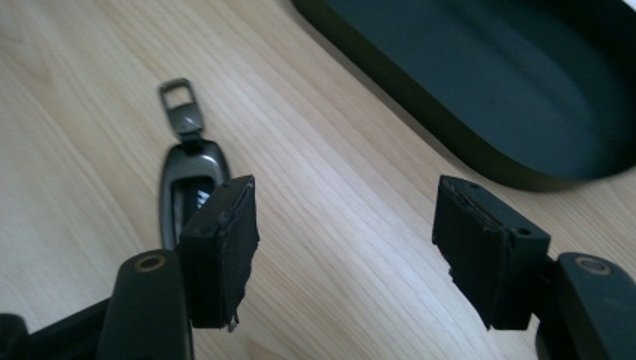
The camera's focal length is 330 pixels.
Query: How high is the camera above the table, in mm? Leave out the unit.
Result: 194
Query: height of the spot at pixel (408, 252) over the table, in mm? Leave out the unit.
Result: 0
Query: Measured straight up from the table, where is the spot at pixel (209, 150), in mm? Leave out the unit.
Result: 18
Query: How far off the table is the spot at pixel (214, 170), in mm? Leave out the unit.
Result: 17
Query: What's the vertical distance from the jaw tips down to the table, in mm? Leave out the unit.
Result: 85
